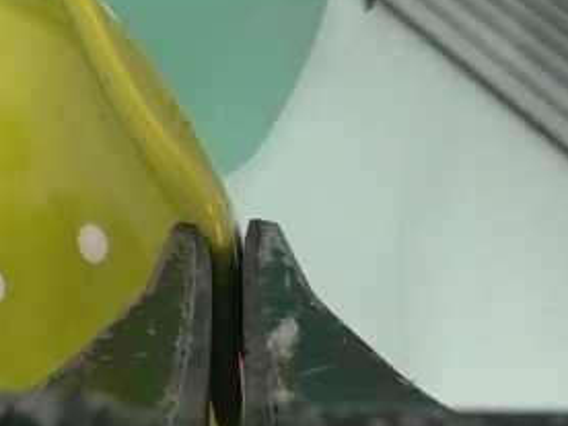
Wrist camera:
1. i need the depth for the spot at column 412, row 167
Somewhere near 52 cm.
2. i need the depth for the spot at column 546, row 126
Somewhere near 52 cm.
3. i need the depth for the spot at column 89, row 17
Somewhere near 14 cm.
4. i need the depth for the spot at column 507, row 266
Somewhere near 50 cm.
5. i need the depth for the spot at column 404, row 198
Somewhere near 52 cm.
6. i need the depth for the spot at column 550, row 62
Somewhere near 53 cm.
